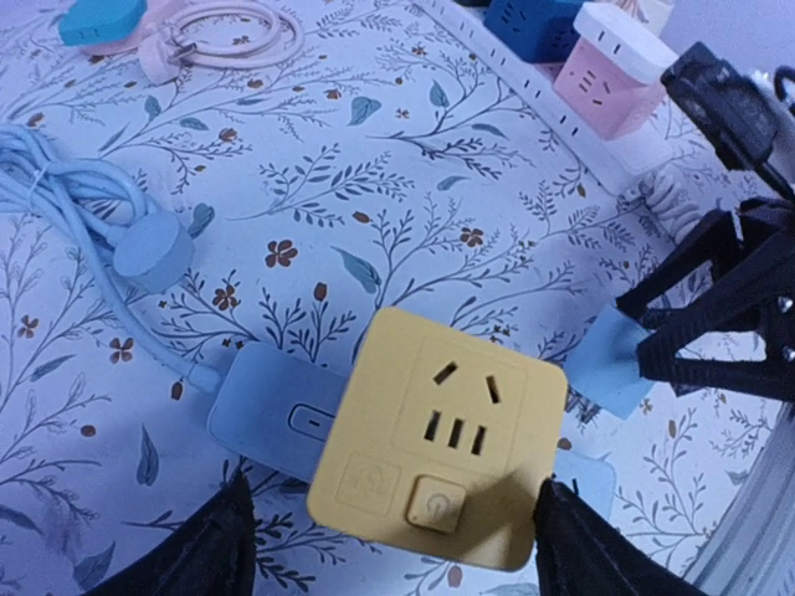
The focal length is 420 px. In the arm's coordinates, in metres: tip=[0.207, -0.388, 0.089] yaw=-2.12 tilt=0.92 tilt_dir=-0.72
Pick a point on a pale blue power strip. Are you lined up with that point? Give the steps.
Pale blue power strip: pixel (267, 416)
Spot straight below the gripper: (395, 506)
Offset right in the image ≈ -0.037 m
Offset up in the image ≈ 0.030 m
Image right, in the arm's axes = (cos(yaw), sin(yaw)) = (cos(-2.12), sin(-2.12)) = (-0.522, -0.853)
Image up, in the arm's axes = (-sin(yaw), cos(yaw)) = (0.853, -0.522)
Move = offset right × image right + offset up × image up = -0.037 × (-0.522, -0.853) + 0.030 × (0.853, -0.522) = (0.045, 0.016) m
Goal = tip + move = (0.207, -0.388) + (0.045, 0.016) = (0.252, -0.372) m
Length of the move = √(0.045² + 0.016²) = 0.048 m
Lined up (within 0.02 m)? 0.048 ≥ 0.02, so no
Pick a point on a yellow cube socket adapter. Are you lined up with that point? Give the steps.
Yellow cube socket adapter: pixel (435, 435)
Spot straight below the gripper: (395, 506)
Offset right in the image ≈ 0.009 m
Offset up in the image ≈ 0.018 m
Image right, in the arm's axes = (cos(yaw), sin(yaw)) = (cos(-2.12), sin(-2.12)) = (-0.522, -0.853)
Image up, in the arm's axes = (-sin(yaw), cos(yaw)) = (0.853, -0.522)
Move = offset right × image right + offset up × image up = 0.009 × (-0.522, -0.853) + 0.018 × (0.853, -0.522) = (0.011, -0.017) m
Goal = tip + move = (0.207, -0.388) + (0.011, -0.017) = (0.218, -0.405) m
Length of the move = √(0.011² + (-0.017)²) = 0.02025 m
Lined up (within 0.02 m)? 0.02025 ≥ 0.02, so no
